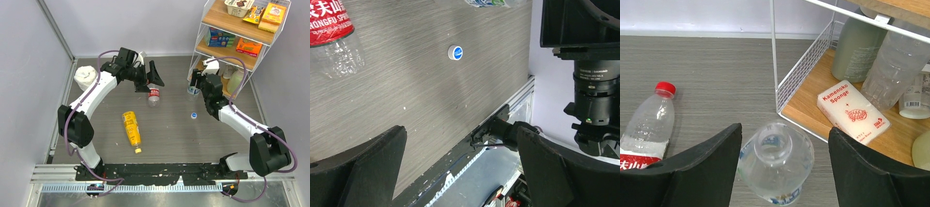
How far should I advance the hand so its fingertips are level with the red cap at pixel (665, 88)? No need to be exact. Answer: 17 centimeters.
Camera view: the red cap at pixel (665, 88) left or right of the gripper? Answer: Left.
